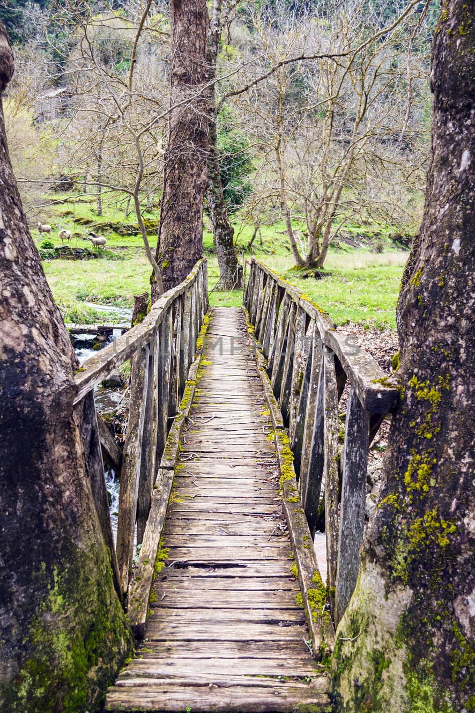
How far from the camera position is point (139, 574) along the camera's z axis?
281 centimetres

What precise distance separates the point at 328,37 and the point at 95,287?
10.1 metres

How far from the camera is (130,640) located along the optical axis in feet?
7.44

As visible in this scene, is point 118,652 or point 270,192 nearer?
point 118,652

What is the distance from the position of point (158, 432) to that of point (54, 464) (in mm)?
2387

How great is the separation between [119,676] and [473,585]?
146 centimetres

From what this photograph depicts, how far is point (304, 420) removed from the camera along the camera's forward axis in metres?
3.78

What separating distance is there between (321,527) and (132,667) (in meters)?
2.64

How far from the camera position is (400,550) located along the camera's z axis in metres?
1.64

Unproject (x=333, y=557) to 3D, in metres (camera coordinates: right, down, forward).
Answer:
(0.48, 1.01, 2.51)

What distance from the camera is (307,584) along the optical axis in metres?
2.73

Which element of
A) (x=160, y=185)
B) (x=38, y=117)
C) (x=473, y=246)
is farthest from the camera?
(x=38, y=117)

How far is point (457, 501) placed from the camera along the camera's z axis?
1.48 metres

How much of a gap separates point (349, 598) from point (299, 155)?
17.1m

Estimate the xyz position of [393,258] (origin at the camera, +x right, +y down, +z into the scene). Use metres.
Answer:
(7.15, -4.48, 22.39)

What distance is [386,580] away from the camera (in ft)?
5.54

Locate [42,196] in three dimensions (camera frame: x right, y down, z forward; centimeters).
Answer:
(-795, -653, 1976)

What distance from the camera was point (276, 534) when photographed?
11.1ft

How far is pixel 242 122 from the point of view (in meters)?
14.4

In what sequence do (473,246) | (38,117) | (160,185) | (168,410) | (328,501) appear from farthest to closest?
(38,117), (160,185), (168,410), (328,501), (473,246)

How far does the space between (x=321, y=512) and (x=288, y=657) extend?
180 centimetres

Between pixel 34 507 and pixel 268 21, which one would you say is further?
pixel 268 21

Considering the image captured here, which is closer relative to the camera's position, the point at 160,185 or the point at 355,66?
the point at 160,185
